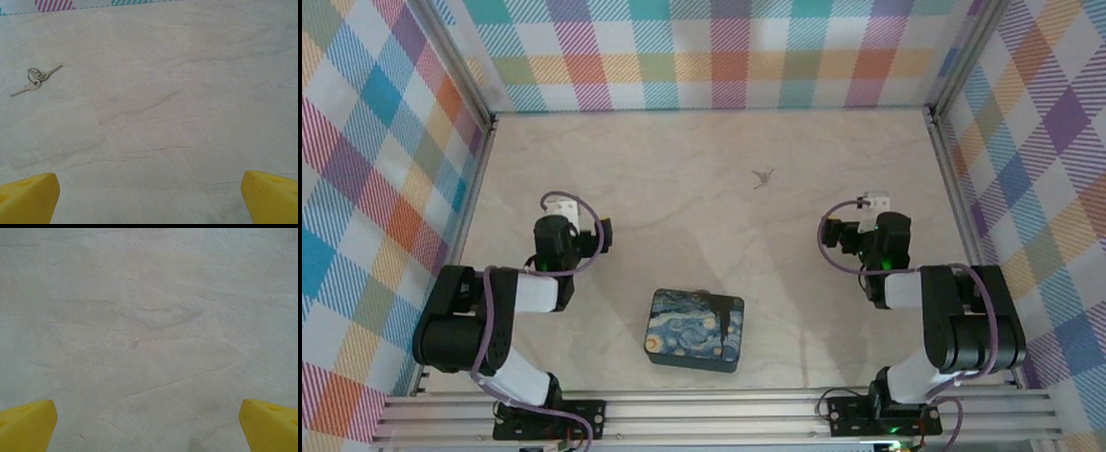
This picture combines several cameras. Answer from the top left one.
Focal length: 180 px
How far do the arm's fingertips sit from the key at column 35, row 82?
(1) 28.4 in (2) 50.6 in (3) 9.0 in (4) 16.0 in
(3) 9.0 in
